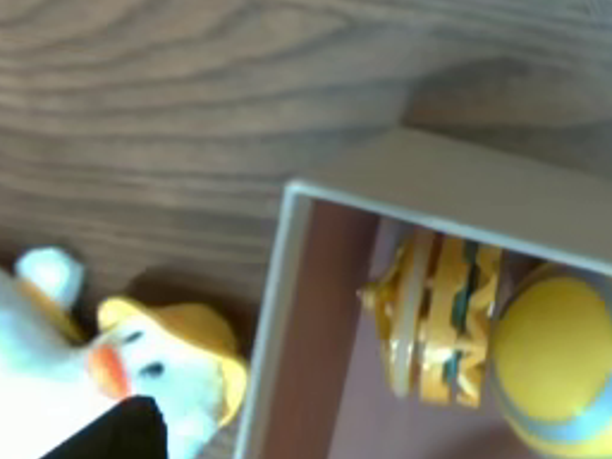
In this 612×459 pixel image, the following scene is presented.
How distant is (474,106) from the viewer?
228mm

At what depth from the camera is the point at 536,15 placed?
0.707 ft

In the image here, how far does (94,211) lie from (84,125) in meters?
0.03

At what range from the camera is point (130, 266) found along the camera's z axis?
0.28 m

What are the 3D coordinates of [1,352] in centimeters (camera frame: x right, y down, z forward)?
(-8.7, 3.5, 24.4)

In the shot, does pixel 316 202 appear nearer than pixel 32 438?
Yes

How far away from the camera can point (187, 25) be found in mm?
254

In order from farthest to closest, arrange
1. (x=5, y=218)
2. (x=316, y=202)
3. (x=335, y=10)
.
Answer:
1. (x=5, y=218)
2. (x=335, y=10)
3. (x=316, y=202)

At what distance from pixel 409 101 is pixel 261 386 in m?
0.10

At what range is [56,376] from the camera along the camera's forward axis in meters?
0.24

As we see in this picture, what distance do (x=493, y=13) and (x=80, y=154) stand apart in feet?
0.49

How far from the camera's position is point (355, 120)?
0.24m

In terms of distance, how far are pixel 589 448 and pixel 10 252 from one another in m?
0.21

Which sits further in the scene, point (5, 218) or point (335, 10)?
point (5, 218)

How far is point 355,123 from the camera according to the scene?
242 millimetres

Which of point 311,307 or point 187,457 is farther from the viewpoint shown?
point 187,457

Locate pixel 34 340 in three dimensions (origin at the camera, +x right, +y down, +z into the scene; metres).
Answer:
(-0.080, 0.033, 0.251)

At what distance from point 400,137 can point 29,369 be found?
0.417 ft

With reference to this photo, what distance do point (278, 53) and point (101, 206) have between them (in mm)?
85

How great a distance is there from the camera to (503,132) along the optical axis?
227 mm

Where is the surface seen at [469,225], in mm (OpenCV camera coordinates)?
(31, -1, 144)

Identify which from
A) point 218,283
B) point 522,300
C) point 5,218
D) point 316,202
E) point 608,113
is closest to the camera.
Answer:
point 316,202

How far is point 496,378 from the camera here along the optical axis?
7.58 inches
